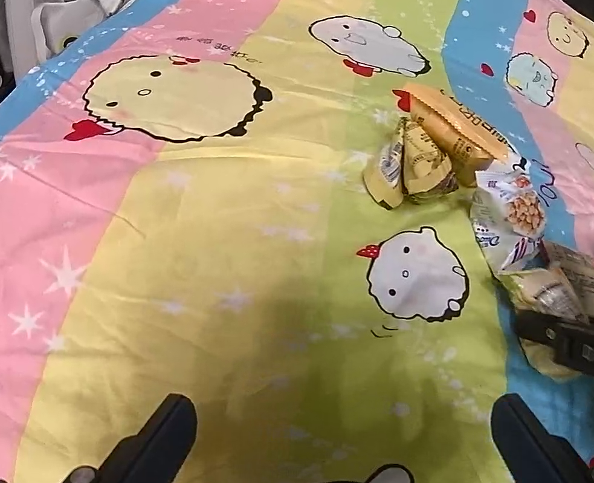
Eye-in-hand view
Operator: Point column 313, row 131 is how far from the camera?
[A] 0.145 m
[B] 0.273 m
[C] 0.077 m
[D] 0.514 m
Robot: [B]
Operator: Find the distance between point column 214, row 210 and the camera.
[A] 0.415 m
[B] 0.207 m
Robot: [B]
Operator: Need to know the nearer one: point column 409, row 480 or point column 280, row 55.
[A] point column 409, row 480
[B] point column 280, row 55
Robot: [A]
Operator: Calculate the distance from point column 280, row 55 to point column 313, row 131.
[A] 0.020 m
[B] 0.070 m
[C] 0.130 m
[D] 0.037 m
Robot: [C]
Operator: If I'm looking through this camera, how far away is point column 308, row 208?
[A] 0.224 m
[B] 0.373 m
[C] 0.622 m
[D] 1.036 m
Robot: [A]
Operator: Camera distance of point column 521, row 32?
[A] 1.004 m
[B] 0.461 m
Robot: [B]
